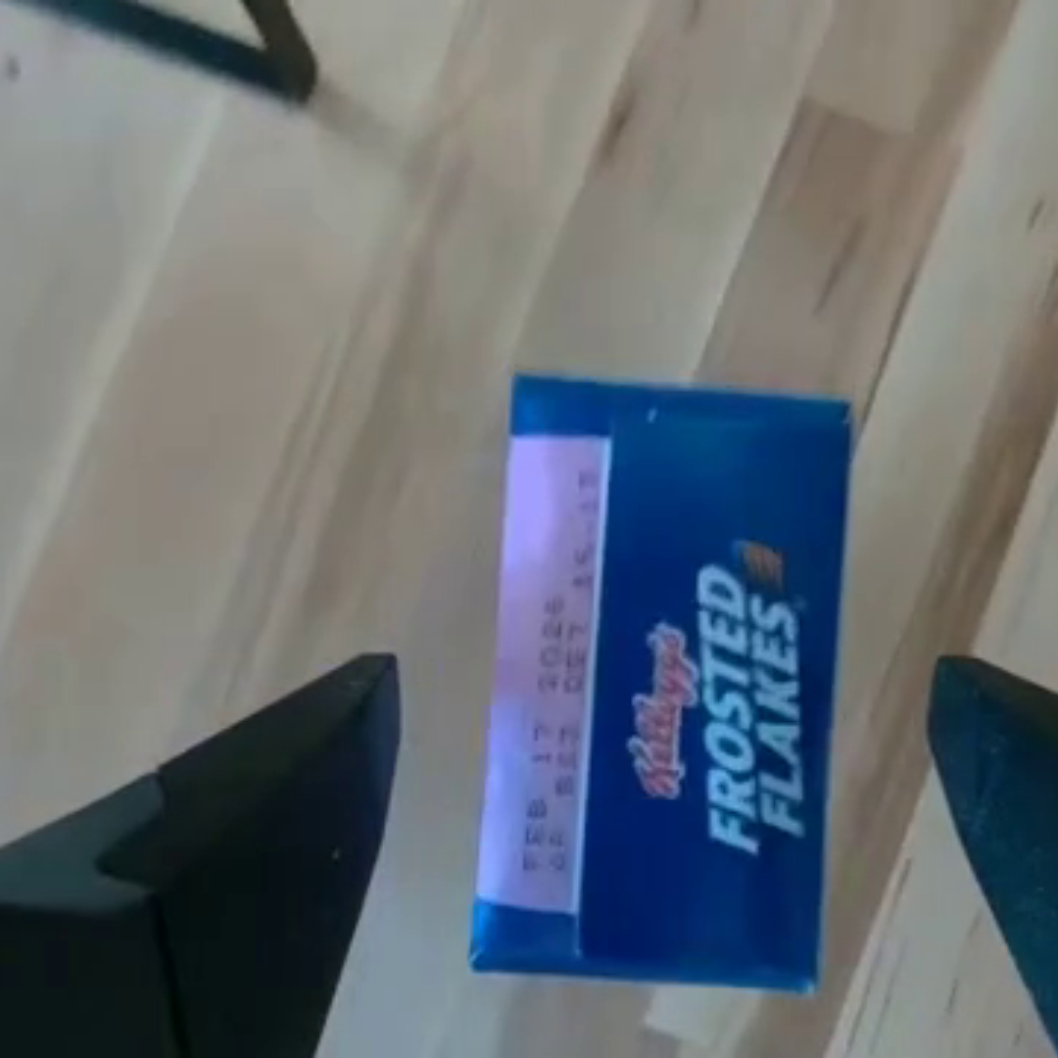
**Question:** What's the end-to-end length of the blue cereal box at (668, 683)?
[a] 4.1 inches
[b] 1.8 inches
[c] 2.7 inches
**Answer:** c

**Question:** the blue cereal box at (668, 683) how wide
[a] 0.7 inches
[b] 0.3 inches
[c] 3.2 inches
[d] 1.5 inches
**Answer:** d

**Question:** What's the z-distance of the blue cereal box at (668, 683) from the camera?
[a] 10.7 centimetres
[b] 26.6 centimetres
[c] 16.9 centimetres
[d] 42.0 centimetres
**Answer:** a

